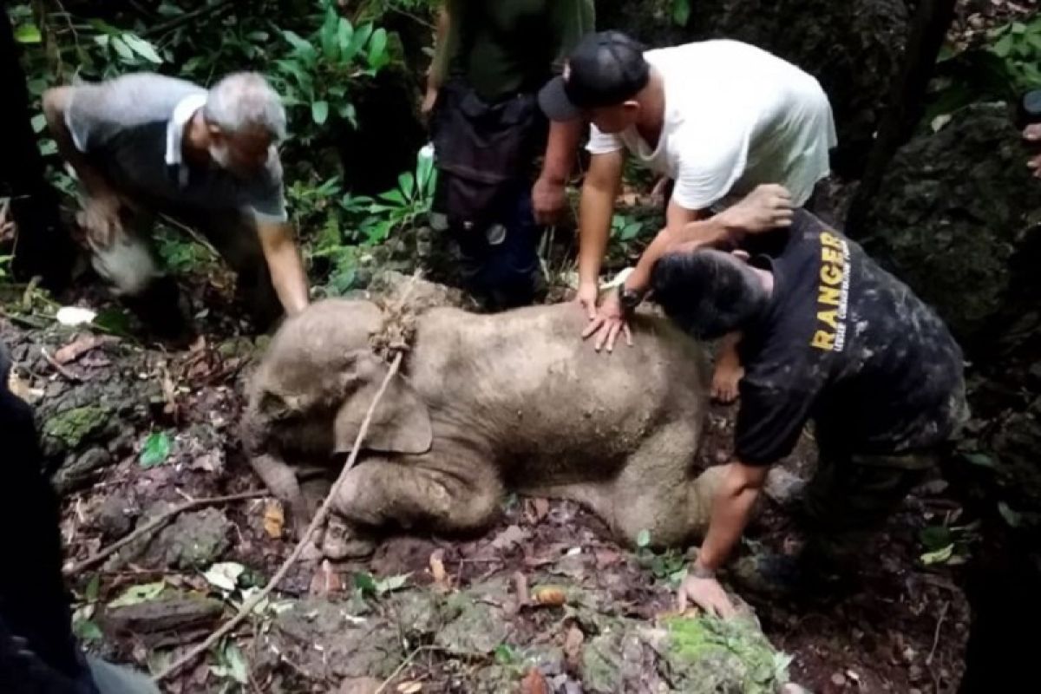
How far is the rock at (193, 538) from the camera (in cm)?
372.9
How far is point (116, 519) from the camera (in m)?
3.820
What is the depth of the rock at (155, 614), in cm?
339.1
